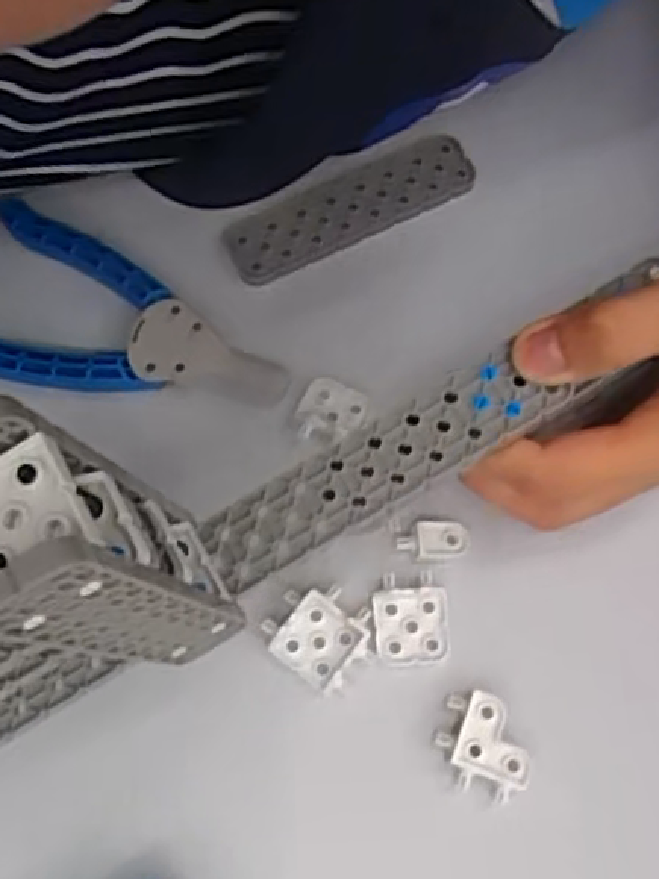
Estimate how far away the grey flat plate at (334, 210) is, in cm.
39.1
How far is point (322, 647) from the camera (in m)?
0.34
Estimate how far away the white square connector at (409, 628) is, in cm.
34.1
